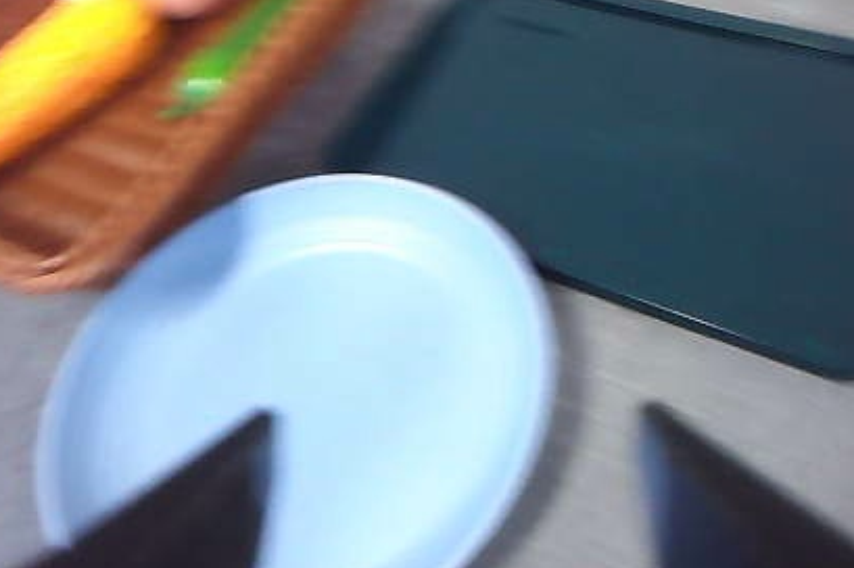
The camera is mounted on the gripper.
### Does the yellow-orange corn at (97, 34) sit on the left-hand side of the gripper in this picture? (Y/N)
Y.

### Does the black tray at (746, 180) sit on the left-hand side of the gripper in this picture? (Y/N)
N.

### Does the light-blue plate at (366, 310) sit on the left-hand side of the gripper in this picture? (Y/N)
Y.

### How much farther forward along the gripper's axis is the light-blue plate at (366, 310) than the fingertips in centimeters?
Around 25.1 cm forward.

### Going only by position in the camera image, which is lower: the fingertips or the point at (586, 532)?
The point at (586, 532) is lower in the camera image.

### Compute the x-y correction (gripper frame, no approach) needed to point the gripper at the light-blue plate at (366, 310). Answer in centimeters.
Go 3.8 cm left and 11.2 cm down.

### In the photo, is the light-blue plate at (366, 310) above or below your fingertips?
In the photo, the light-blue plate at (366, 310) is above the fingertips.

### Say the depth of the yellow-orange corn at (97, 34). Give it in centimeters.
Looks like 47.2 cm.

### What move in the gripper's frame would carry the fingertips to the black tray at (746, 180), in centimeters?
Shift 12.1 cm right, 5.9 cm down and 26.4 cm forward.

